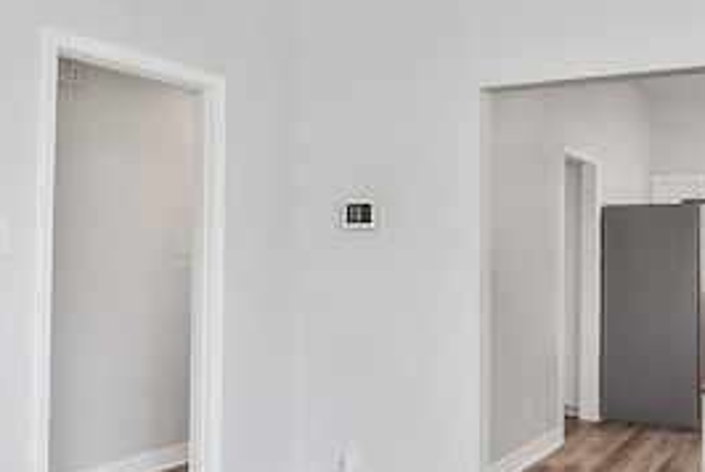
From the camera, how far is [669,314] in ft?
19.9

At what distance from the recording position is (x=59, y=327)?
14.2 ft

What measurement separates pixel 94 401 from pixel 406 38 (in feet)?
8.34

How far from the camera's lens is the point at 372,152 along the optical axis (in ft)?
12.8

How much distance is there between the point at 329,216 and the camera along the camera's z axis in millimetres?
4005

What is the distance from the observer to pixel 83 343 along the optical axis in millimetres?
4451

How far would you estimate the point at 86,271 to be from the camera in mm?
4478

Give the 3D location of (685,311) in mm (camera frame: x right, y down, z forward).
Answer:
(2519, 576, 5997)

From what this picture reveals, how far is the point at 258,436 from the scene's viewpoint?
12.6ft

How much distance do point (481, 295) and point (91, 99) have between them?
238 centimetres

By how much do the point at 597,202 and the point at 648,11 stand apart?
10.8 feet

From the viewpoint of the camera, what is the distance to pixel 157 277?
4894mm

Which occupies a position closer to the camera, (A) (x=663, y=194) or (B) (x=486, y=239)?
(B) (x=486, y=239)

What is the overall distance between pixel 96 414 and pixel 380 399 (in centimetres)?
166

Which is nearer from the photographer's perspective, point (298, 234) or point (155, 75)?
point (155, 75)

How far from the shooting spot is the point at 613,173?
22.0 feet

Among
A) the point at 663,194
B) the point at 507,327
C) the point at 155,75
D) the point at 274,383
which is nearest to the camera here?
the point at 155,75

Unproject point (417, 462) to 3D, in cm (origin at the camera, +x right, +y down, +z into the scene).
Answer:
(31, 106, 373)

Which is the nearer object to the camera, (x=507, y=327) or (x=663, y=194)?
(x=507, y=327)

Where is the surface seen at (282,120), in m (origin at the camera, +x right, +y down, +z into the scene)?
(-0.33, -0.55, 4.03)

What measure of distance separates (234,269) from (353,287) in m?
0.59

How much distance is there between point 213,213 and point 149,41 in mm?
771

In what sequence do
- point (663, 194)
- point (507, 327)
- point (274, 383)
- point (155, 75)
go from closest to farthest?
point (155, 75), point (274, 383), point (507, 327), point (663, 194)
